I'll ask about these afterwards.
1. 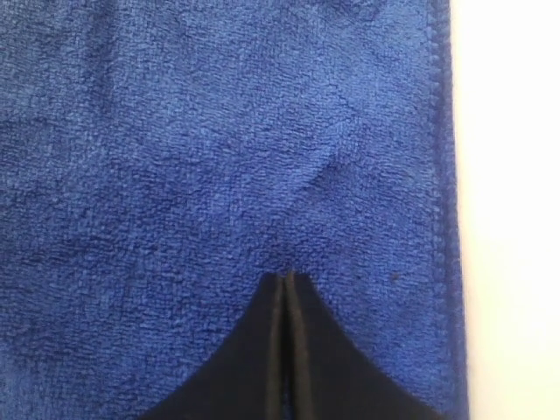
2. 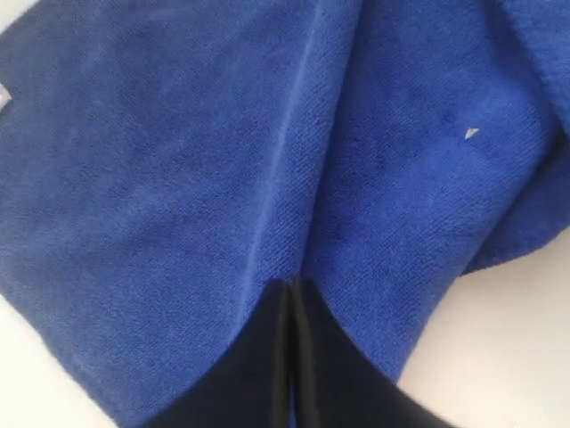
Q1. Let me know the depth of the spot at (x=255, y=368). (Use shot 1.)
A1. 0.073 meters.

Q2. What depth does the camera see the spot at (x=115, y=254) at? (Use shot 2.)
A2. 0.212 meters.

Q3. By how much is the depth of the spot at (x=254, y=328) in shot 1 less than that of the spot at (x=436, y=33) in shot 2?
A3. 0.095 meters.

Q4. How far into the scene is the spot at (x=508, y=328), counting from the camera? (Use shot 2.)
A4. 0.196 meters.

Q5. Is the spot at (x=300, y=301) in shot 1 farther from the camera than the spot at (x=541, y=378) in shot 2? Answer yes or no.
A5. No.

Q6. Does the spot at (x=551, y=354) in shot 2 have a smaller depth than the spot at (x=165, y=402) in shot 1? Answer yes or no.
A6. No.

